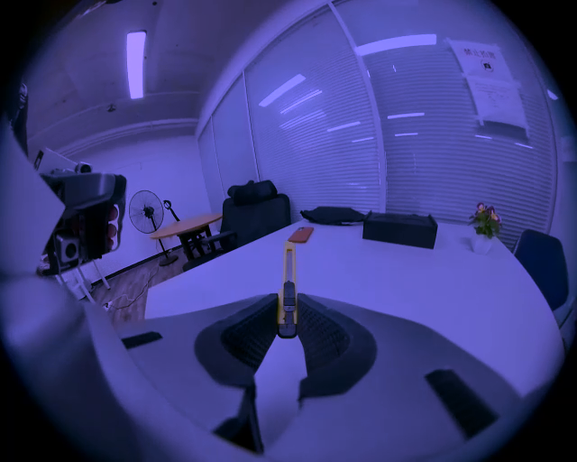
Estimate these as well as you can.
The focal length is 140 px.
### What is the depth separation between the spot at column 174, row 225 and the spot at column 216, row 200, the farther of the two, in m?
0.89 m

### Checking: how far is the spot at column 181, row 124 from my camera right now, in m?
1.86 m

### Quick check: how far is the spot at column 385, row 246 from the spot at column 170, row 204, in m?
2.86 m

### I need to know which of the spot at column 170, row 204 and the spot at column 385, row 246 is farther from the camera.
the spot at column 170, row 204

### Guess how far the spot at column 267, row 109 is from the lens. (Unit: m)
0.92 m

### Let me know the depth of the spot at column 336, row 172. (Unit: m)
0.76 m

